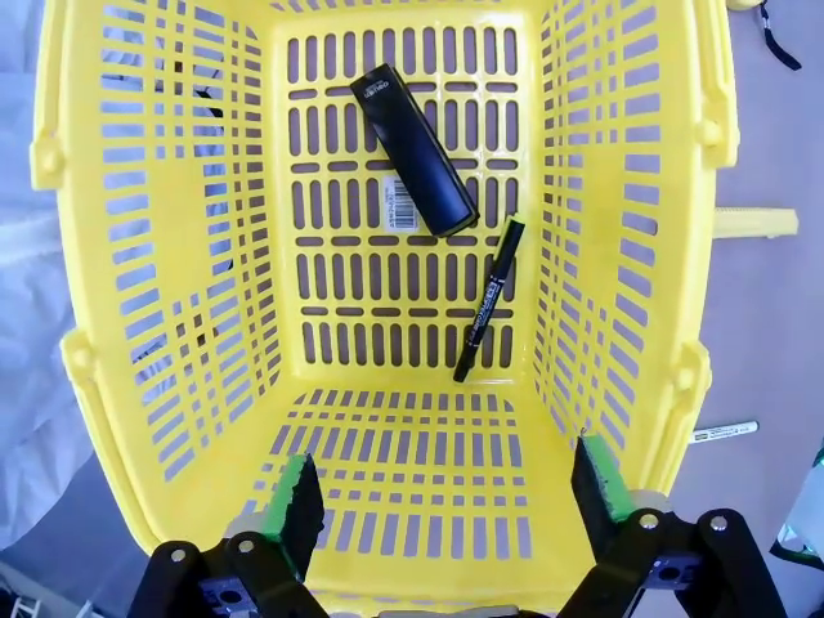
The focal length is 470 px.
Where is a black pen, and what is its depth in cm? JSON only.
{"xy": [507, 243], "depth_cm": 30.7}
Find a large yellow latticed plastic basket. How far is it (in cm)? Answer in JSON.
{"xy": [262, 325], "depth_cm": 31.9}
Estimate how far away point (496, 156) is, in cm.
30.0
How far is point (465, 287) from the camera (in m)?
0.332
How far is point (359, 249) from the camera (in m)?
0.330
